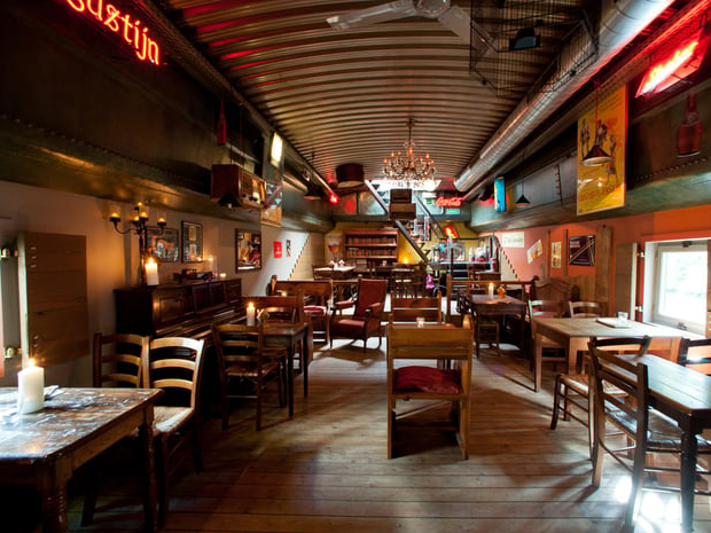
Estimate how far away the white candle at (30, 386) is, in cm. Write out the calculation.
Edge pixels: (31, 357), (30, 413)
True size: about 30.4 cm
Size in pixels = sqrt((31 - 30)^2 + (413 - 357)^2) = 56 px
Focal length: about 310 px
Depth = focal length * true size / size in pixels = 310 * 30.4 / 56 = 168.3 cm
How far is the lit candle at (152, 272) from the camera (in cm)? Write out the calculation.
Edge pixels: (150, 256), (153, 285)
True size: about 35.0 cm
Size in pixels = sqrt((153 - 150)^2 + (285 - 256)^2) = 29 px
Depth = focal length * true size / size in pixels = 310 * 35.0 / 29 = 374.1 cm
